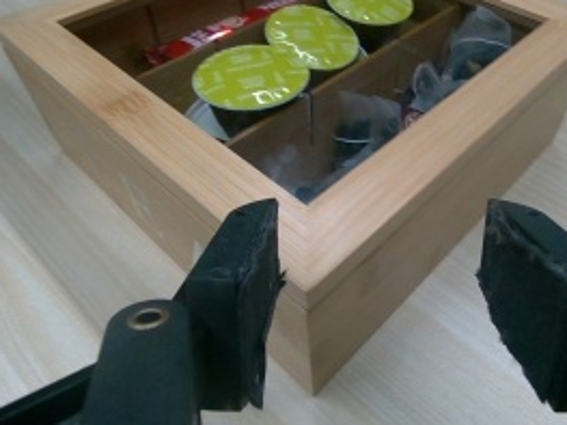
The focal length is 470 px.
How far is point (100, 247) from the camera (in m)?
0.250
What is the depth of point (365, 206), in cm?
15.8
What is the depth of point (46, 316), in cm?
22.3
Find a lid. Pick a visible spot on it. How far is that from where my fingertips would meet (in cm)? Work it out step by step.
Where the fingertips would meet: pixel (376, 229), depth ≈ 11.2 cm
Lid: pixel (246, 78), depth ≈ 21.4 cm
Forward = object depth − fingertip depth = 21.4 − 11.2 = 10.2 cm
Right of the fingertips ≈ -5.1 cm
Down from the fingertips ≈ -6.3 cm
Total distance = √(forward² + right² + down²) = √(10.2² + (-5.1)² + (-6.3)²) = 13.0 cm
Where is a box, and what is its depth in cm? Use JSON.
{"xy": [367, 238], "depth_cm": 14.9}
